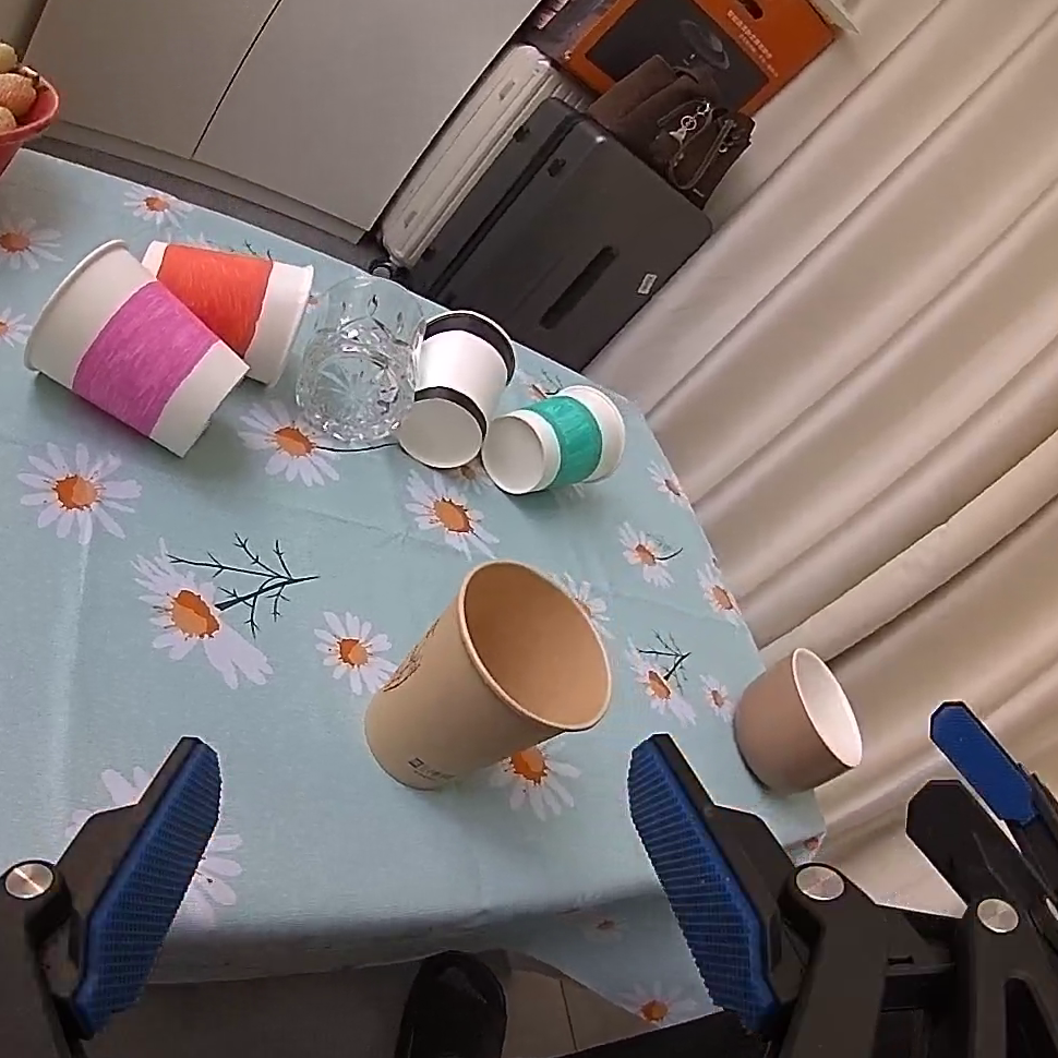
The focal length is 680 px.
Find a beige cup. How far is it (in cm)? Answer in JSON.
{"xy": [440, 704], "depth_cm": 23.8}
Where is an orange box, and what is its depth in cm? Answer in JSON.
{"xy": [610, 20], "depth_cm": 97.6}
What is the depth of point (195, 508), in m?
0.301
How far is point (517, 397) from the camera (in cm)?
56.2
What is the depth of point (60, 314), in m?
0.243
